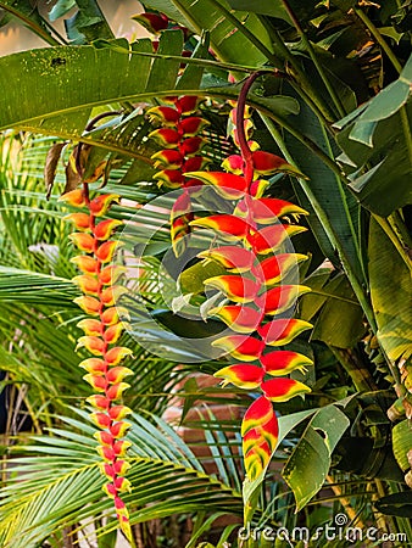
Looking at this picture, how long is the drooping flower chain seen at x=256, y=290? (Unit: metres)

0.45

